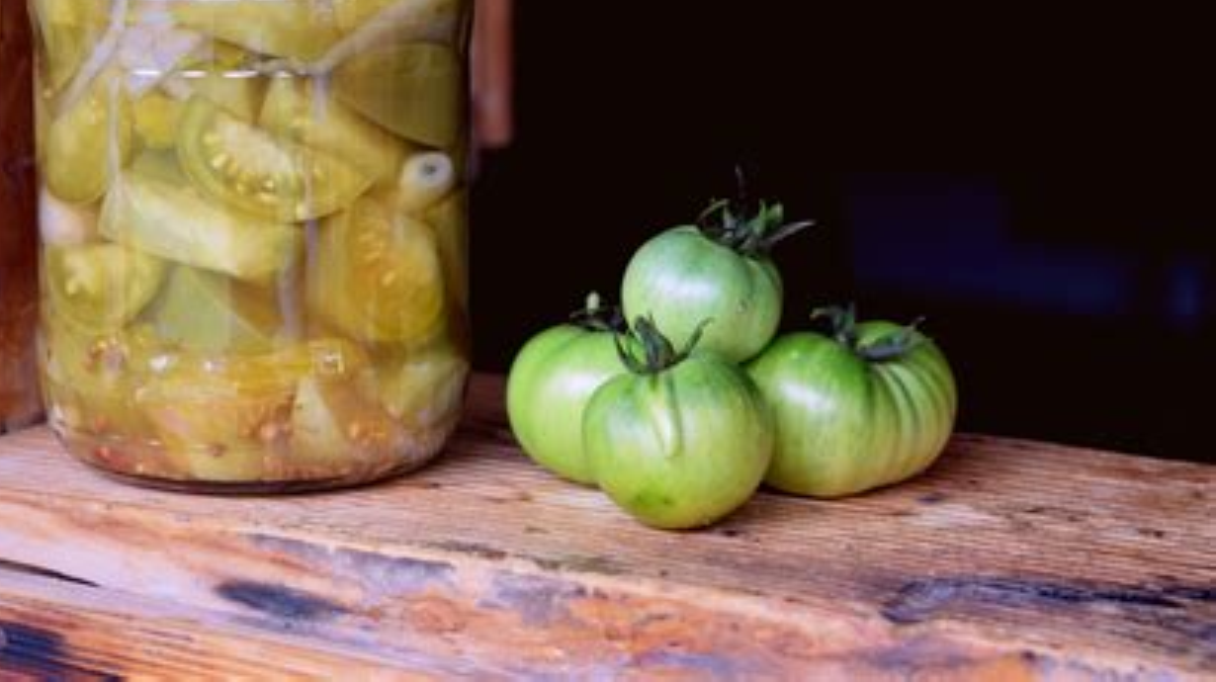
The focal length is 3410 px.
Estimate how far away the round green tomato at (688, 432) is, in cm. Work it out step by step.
Endpoints: (582, 441), (773, 441)
True size: about 3.9 cm
Size in pixels = 773 - 582 = 191 px
Distance = focal length * true size / size in pixels = 3410 * 3.9 / 191 = 69.6 cm
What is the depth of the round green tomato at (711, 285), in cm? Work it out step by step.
Endpoints: (627, 263), (777, 328)
True size: about 3.5 cm
Size in pixels = sqrt((777 - 627)^2 + (328 - 263)^2) = 163 px
Distance = focal length * true size / size in pixels = 3410 * 3.5 / 163 = 73.2 cm
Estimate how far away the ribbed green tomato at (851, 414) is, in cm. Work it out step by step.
Endpoints: (750, 378), (955, 378)
True size: about 4.3 cm
Size in pixels = 955 - 750 = 205 px
Distance = focal length * true size / size in pixels = 3410 * 4.3 / 205 = 71.5 cm
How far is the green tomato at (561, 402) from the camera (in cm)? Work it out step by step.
Endpoints: (589, 327), (550, 472)
True size: about 3.2 cm
Size in pixels = sqrt((589 - 550)^2 + (472 - 327)^2) = 150 px
Distance = focal length * true size / size in pixels = 3410 * 3.2 / 150 = 72.7 cm
